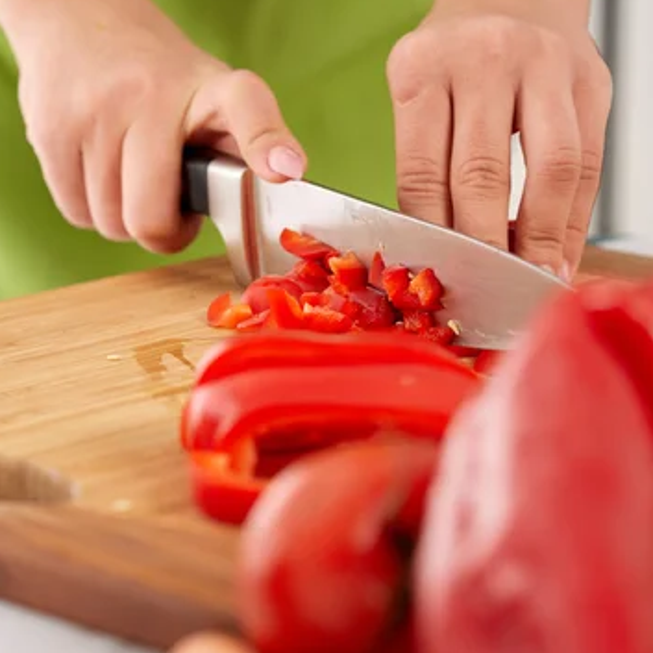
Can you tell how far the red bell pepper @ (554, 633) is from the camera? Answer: 64.0 cm
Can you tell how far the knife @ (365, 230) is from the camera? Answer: 109.5 cm
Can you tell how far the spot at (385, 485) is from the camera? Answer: 71.9 cm
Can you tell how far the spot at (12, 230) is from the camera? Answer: 140.0 cm
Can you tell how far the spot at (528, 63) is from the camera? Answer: 116.9 cm
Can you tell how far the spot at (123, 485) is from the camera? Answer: 90.1 cm
